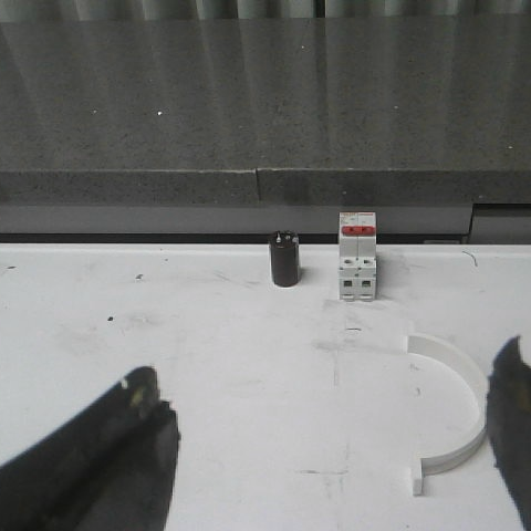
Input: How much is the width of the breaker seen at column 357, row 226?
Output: 3.4 centimeters
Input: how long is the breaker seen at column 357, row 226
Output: 8.4 centimeters
